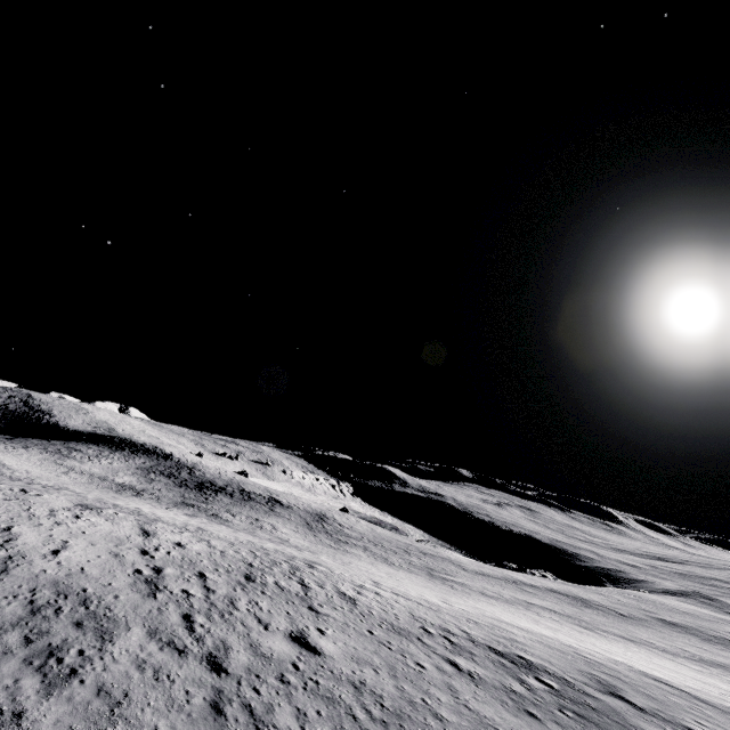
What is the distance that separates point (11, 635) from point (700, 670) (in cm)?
4016

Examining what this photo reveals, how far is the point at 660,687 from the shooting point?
656 inches

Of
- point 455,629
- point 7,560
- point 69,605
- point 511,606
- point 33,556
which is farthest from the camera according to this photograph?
point 511,606

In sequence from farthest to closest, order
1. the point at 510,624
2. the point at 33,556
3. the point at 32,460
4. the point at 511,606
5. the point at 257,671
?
the point at 32,460 → the point at 511,606 → the point at 510,624 → the point at 33,556 → the point at 257,671

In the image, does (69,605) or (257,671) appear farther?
(69,605)

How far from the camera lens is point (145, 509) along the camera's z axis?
1260 inches

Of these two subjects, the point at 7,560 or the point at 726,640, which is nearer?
the point at 7,560

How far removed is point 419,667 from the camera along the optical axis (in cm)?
1202

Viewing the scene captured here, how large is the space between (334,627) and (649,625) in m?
46.9

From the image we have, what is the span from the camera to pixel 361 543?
50.9 m

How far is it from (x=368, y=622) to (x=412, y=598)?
8.10 meters

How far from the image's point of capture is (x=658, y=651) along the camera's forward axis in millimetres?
29359

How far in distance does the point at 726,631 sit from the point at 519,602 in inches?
1293

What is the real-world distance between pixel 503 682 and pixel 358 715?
21.2 feet

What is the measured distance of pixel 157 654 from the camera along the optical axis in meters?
9.34

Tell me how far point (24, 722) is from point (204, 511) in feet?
146

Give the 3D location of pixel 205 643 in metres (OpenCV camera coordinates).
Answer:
(-4.48, 7.84, 10.27)

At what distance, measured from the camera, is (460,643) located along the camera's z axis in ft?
49.4

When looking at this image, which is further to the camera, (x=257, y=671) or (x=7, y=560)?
(x=7, y=560)

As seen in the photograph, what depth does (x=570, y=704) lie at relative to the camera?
1220cm

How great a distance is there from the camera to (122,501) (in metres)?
37.2

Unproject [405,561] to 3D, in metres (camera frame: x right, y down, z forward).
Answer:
(5.03, 24.46, 45.38)

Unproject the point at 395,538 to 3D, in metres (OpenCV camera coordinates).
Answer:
(5.18, 29.81, 62.56)
